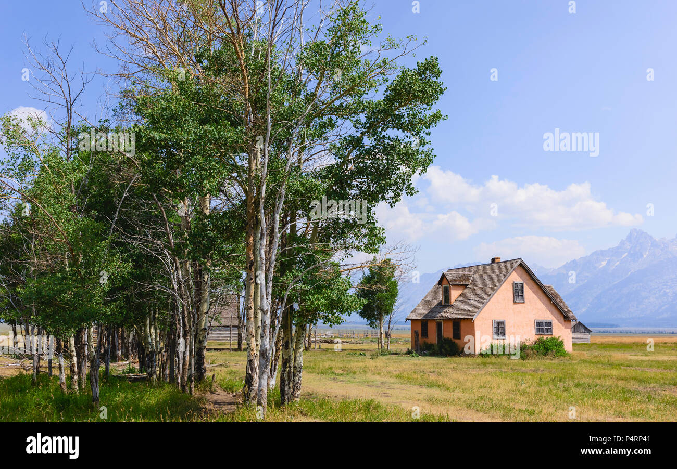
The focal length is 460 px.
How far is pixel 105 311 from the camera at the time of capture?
15.7 metres

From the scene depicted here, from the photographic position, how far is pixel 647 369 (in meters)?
29.3

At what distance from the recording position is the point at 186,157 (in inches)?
551

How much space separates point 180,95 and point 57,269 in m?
7.73

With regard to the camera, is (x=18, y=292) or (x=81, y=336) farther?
(x=18, y=292)

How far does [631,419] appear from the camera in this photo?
13.8 meters

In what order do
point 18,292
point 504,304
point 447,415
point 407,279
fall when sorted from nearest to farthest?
point 447,415 → point 407,279 → point 18,292 → point 504,304

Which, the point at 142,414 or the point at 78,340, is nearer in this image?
the point at 142,414

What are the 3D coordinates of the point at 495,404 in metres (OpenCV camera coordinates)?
(5.64, 6.13, 16.47)

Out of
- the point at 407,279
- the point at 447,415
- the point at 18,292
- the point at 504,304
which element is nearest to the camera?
the point at 447,415

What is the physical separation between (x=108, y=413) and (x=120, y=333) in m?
28.4

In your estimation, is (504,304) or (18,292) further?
(504,304)

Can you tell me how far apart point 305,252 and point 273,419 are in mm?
5610

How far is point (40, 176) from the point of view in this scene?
16359 millimetres

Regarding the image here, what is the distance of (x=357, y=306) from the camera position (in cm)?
1543

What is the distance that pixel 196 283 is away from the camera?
850 inches

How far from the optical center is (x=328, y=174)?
16281 millimetres

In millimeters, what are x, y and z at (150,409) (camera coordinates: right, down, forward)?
(-6132, 5708, 14922)

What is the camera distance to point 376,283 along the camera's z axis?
42812 millimetres

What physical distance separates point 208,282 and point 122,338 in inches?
1039

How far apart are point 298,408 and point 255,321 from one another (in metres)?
3.09

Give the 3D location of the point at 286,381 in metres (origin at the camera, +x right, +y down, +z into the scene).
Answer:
(-1.86, 5.29, 16.41)

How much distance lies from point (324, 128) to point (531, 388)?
14.7m
